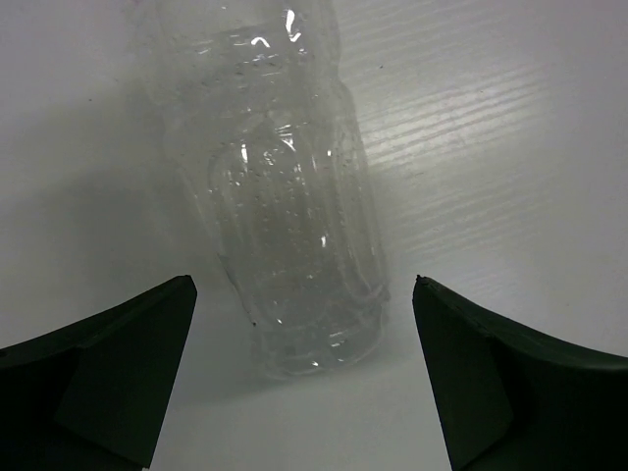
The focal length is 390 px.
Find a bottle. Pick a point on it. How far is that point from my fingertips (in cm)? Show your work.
Where the fingertips would meet: pixel (300, 283), depth ≈ 14.9 cm
Bottle: pixel (251, 97), depth ≈ 15.6 cm
Forward = object depth - fingertip depth = 15.6 - 14.9 = 0.7 cm
Right of the fingertips ≈ -2.0 cm
Down from the fingertips ≈ -7.5 cm
Distance = sqrt(forward^2 + right^2 + down^2) = sqrt(0.7^2 + (-2.0)^2 + (-7.5)^2) = 7.8 cm
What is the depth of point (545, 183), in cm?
16.9
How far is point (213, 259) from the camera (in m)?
0.172
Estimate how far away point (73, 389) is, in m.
0.077
